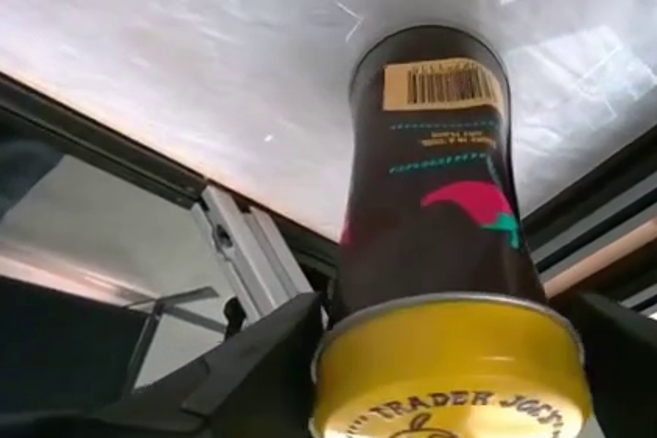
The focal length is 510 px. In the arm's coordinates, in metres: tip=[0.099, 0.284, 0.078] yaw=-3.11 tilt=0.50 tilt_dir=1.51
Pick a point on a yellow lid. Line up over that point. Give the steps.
Yellow lid: pixel (452, 390)
Spot straight below the gripper: (453, 314)
Error right in the picture ≈ -0.002 m
Error up in the picture ≈ 0.018 m (as if seen from straight overhead; perspective puts the point's pixel below the landing spot)
Picture right, in the arm's axes = (cos(yaw), sin(yaw)) = (cos(-3.11), sin(-3.11)) = (-1.000, -0.032)
Picture up, in the arm's axes = (-sin(yaw), cos(yaw)) = (0.032, -1.000)
Move = error right × picture right + error up × picture up = -0.002 × (-1.000, -0.032) + 0.018 × (0.032, -1.000) = (0.003, -0.018) m
Goal = tip + move = (0.099, 0.284) + (0.003, -0.018) = (0.102, 0.266) m
Distance to move = √(0.003² + (-0.018)²) = 0.018 m
Already lined up (within 0.02 m)? 0.018 < 0.02, so yes
